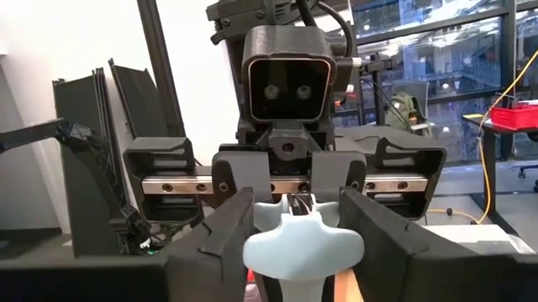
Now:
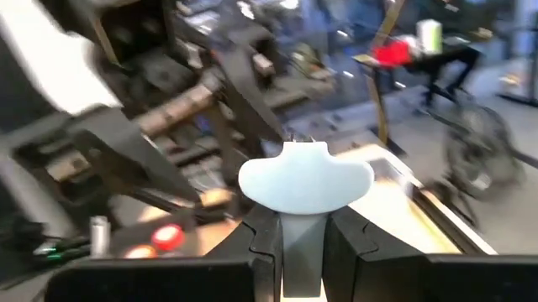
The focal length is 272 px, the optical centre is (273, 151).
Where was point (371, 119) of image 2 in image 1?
[473, 186]
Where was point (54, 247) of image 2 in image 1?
[148, 244]
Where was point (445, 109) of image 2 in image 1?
out of view
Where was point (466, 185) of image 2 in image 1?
out of view
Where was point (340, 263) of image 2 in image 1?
on the gripper
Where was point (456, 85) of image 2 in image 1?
out of view
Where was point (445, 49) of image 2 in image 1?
out of view
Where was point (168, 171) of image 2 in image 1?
moved
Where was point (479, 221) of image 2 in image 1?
out of view
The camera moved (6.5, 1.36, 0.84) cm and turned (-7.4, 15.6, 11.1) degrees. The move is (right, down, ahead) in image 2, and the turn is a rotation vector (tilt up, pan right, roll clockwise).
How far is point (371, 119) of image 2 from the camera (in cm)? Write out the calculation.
In image 1: (473, 186)
Lens distortion: small
Corrected for the turn = (473, 186) rotated by (7.4, -15.6, -11.1) degrees = (376, 121)
Shift in x = 376 − 371 = 5 px, too small to triangulate
Depth by eye ≈ 329.2 cm
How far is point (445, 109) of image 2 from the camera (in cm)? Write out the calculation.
In image 1: out of view, so can't triangulate
Depth by eye ≈ 287.6 cm
